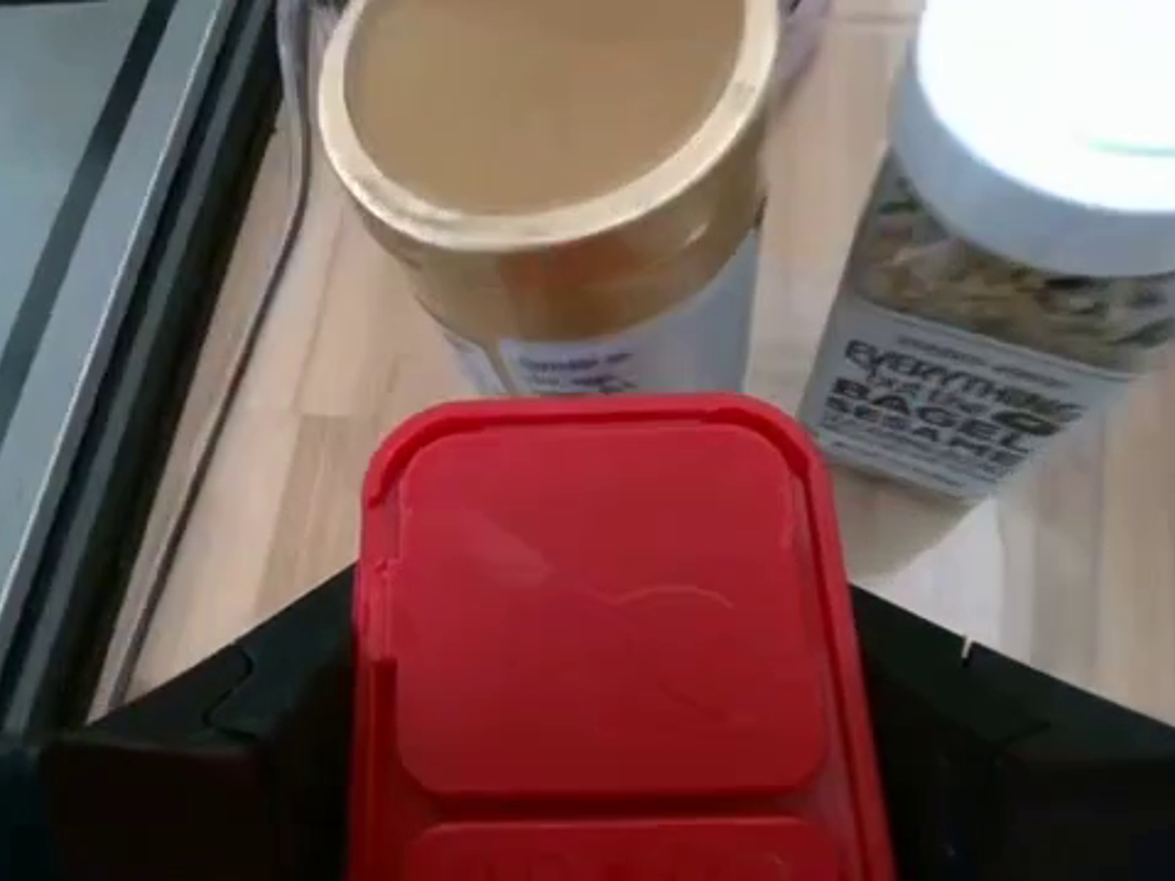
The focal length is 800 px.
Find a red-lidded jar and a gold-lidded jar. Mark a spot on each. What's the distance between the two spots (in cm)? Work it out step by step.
Red-lidded jar: at (599, 614), depth ~ 6.9 cm
Gold-lidded jar: at (538, 123), depth ~ 9.0 cm
Gap across the image ~ 5.1 cm
Depth gap = 9.0 - 6.9 = 2.1 cm
Straight-line distance = sqrt(gap across the image**2 + depth gap**2) = sqrt(5.1**2 + 2.1**2) = 5.5 cm
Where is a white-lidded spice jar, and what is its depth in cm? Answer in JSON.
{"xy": [1090, 148], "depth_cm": 7.8}
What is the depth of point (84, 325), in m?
0.24
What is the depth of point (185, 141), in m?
0.24
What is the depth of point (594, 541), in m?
0.07
